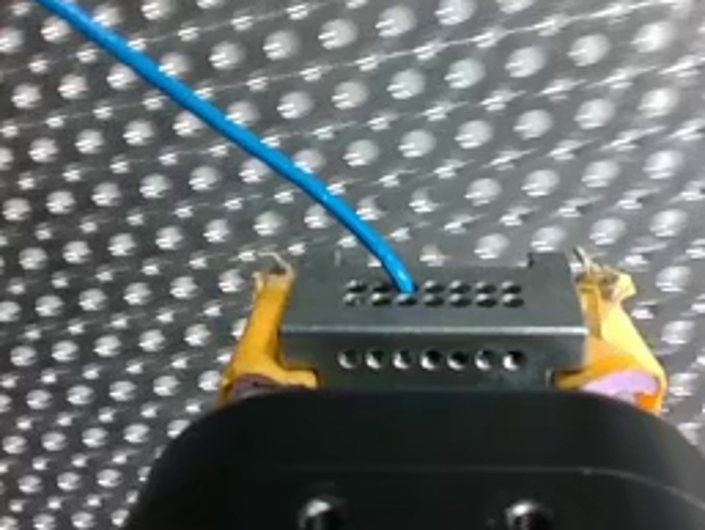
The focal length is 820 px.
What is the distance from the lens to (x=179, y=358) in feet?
1.120

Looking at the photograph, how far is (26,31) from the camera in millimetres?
311

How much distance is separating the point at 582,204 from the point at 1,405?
0.259 metres

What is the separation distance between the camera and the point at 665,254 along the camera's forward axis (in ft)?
0.969

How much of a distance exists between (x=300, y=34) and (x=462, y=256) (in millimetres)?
96

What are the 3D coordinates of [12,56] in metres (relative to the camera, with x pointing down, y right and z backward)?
(-0.076, -0.123, -0.316)

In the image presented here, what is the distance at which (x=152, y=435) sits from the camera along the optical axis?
1.174ft

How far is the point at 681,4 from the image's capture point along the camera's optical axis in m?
0.264

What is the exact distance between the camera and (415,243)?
30.3cm

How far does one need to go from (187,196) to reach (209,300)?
0.137 ft

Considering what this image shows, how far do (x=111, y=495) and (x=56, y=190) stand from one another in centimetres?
13.7

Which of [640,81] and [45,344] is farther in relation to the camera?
[45,344]

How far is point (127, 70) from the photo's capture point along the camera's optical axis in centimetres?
30.6

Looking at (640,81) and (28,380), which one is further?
(28,380)

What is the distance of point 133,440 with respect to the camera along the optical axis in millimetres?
360

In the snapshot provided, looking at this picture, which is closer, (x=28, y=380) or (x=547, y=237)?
(x=547, y=237)

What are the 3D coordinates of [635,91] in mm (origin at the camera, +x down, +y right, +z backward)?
(-59, 96, -274)
